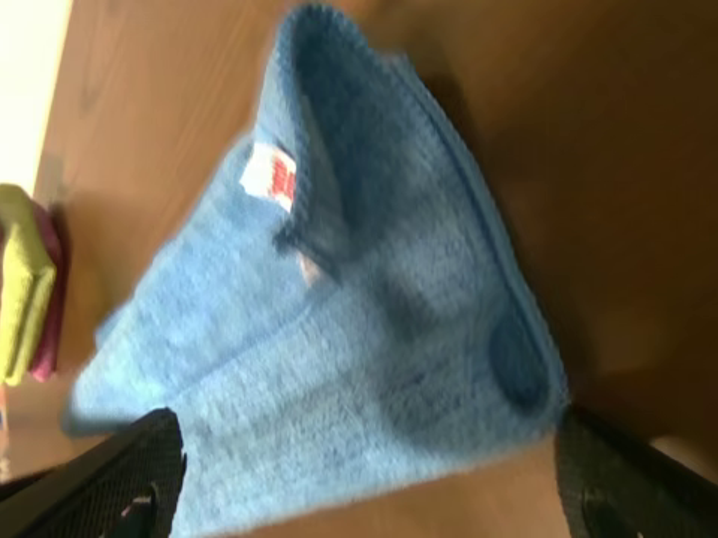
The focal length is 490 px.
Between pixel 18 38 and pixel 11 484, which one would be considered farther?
pixel 18 38

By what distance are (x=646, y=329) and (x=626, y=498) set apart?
3.1cm

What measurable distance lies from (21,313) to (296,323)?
15.16 inches

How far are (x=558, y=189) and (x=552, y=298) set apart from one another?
0.022 meters

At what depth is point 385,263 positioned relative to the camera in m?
0.121

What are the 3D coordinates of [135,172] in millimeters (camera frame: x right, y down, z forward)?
(-131, -57, 285)

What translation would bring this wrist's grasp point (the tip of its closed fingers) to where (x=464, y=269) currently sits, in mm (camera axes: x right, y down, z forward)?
(23, -34, 12)

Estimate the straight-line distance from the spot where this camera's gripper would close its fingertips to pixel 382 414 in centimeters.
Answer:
2.8

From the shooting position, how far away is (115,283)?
32.3 cm

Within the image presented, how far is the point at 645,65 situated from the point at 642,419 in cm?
6.2

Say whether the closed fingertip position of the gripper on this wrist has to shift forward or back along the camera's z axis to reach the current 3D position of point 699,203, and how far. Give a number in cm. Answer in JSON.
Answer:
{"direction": "back", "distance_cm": 1.8}

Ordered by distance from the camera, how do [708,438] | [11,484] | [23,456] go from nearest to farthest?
[708,438]
[11,484]
[23,456]

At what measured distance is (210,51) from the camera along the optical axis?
0.207m

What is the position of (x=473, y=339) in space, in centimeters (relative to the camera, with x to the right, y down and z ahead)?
(2.5, 1.5, 10.6)

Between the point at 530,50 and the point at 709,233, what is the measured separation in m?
0.050

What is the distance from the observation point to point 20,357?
44.5 cm

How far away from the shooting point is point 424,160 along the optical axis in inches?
4.44

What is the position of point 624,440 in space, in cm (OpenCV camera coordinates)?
(4.2, 2.7, 7.5)

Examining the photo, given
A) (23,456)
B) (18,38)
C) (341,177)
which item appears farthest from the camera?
(23,456)

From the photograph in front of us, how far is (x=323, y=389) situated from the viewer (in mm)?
138

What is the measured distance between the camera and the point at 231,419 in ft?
0.571

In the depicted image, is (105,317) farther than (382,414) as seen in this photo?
Yes

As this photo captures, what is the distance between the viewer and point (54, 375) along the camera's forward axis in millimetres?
497

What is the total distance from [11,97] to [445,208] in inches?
22.57

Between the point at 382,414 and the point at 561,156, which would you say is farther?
the point at 382,414

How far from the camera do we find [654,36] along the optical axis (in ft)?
0.267

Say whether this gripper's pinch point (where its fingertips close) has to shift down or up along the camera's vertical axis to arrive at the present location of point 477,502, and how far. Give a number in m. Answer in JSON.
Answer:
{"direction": "down", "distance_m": 0.020}
